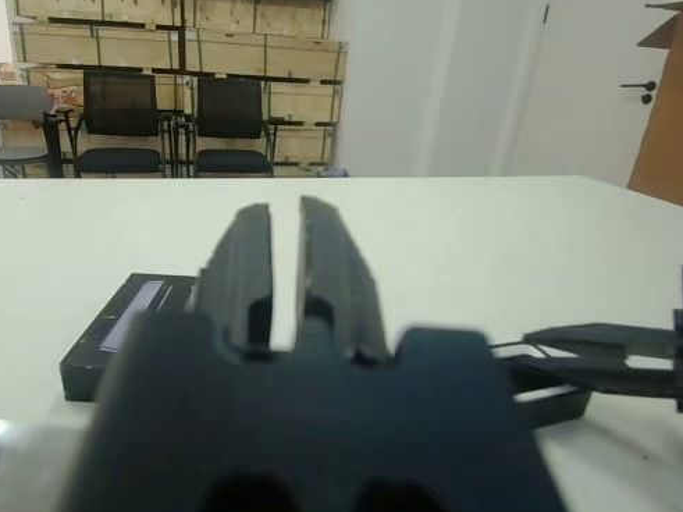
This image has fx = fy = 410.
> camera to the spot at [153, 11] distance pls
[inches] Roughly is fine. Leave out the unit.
92
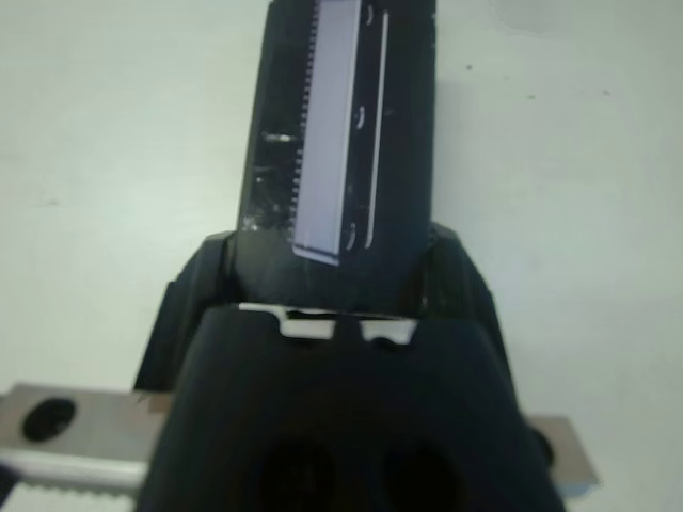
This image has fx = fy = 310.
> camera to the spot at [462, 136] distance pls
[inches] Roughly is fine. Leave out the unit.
6
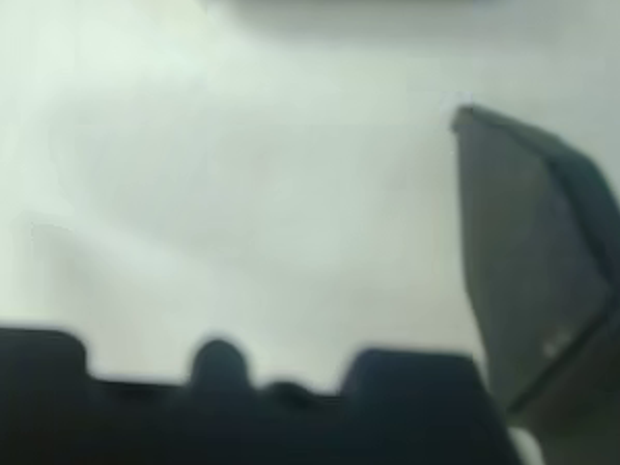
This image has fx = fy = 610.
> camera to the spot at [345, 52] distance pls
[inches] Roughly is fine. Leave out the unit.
5
